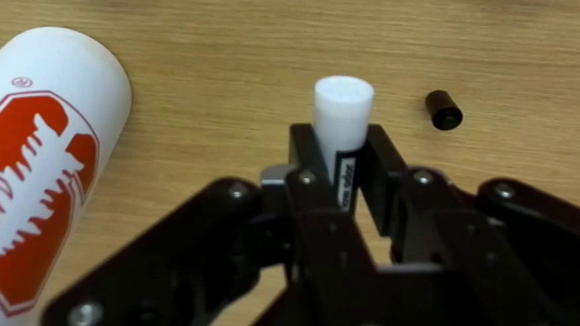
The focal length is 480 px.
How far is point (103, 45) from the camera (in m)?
0.305
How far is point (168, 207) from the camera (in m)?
0.372
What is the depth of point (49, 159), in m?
0.218
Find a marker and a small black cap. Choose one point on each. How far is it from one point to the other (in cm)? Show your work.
Marker: at (343, 113), depth ≈ 14.9 cm
Small black cap: at (443, 109), depth ≈ 29.5 cm
Offset in the image plane ≈ 9.0 cm
Depth offset = 29.5 - 14.9 = 14.6 cm
Straight-line distance = sqrt(offset in the image plane^2 + depth offset^2) = sqrt(9.0^2 + 14.6^2) = 17.2 cm
